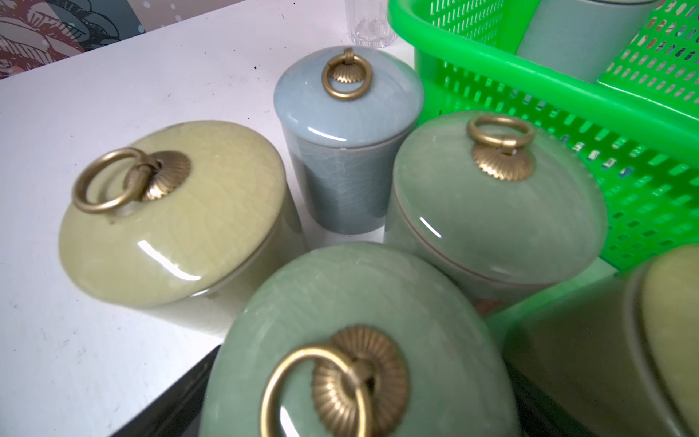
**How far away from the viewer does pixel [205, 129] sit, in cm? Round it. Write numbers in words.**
eleven centimetres

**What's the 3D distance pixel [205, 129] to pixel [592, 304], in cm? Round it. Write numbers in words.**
sixteen centimetres

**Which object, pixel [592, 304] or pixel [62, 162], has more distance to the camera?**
pixel [62, 162]

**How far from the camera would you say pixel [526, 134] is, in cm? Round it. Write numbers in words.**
nine centimetres

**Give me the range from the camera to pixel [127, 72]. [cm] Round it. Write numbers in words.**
thirty centimetres

